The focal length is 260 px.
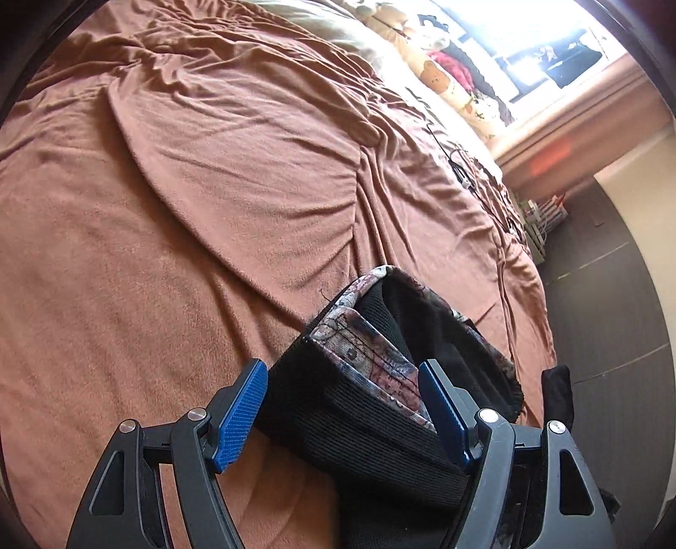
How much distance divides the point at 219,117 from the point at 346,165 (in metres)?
0.18

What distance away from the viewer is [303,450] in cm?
13.3

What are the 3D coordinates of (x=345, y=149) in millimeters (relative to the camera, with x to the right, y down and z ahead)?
(9, -206, 334)

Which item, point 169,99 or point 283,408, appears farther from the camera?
point 169,99

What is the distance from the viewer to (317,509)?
139 mm

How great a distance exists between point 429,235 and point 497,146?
1393 mm

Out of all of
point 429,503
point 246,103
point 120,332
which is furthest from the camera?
point 246,103

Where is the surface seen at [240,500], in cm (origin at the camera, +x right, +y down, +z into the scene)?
(-6.1, 12.9, 11.4)

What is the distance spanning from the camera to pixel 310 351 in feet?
0.49

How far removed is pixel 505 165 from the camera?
1.24m

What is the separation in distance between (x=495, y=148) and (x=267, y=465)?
1.74 meters

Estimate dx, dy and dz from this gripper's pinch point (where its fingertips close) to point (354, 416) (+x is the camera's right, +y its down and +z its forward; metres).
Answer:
(0.010, 0.042, 0.016)

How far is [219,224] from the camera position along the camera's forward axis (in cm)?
18.3

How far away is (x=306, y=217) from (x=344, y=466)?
0.21 metres

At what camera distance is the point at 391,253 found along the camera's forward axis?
28.8cm

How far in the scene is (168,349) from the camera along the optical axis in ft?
0.43

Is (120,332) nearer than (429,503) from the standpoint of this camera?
Yes

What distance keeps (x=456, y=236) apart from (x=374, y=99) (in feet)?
1.20

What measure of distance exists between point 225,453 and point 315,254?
18.8 centimetres

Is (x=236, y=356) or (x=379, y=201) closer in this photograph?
(x=236, y=356)

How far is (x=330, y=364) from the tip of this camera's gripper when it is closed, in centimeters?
2.2

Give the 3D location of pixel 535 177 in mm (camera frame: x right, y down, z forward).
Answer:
(1297, -761, 1231)

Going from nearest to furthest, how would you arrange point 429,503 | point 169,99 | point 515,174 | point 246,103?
point 429,503 → point 169,99 → point 246,103 → point 515,174

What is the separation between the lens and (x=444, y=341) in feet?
0.82

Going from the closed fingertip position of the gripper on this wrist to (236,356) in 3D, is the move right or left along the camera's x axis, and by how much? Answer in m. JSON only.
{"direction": "left", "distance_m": 0.066}

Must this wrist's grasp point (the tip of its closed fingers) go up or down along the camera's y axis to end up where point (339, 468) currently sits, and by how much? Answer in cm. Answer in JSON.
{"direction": "down", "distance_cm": 7.4}

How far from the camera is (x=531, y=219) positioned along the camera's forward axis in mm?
1239
